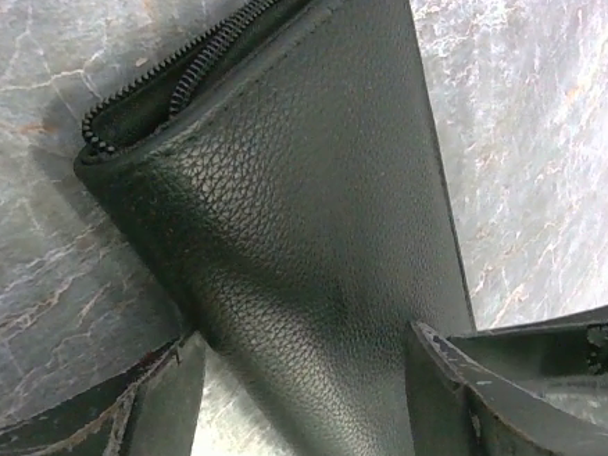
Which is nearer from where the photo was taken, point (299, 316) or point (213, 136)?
point (213, 136)

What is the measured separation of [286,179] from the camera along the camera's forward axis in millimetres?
135

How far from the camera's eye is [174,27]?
0.440 ft

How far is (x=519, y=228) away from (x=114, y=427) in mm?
302

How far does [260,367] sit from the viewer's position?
143mm

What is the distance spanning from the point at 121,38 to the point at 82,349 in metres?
0.07

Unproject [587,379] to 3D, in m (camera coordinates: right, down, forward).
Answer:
(0.093, 0.049, 0.173)

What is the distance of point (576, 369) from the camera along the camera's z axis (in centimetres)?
20.5

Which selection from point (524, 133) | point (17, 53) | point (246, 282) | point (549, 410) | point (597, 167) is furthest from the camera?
point (597, 167)

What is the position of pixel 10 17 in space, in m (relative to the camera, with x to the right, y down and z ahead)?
(-0.056, -0.040, 0.107)

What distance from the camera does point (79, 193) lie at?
0.12 meters

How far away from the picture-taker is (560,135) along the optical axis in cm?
36.5

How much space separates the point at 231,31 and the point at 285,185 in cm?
3.9

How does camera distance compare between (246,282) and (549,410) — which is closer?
(549,410)

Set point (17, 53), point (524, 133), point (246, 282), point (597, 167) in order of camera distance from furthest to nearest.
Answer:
point (597, 167) → point (524, 133) → point (246, 282) → point (17, 53)

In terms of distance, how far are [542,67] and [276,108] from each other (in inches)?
9.79

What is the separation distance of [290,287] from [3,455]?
0.281 ft

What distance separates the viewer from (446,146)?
0.807 ft

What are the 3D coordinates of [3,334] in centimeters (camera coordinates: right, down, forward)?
(-6.3, 2.2, 11.2)

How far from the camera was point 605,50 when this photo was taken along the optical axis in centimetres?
41.6

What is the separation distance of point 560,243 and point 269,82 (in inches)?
13.60

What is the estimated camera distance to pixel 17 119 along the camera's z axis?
11.0cm

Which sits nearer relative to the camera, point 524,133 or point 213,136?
point 213,136
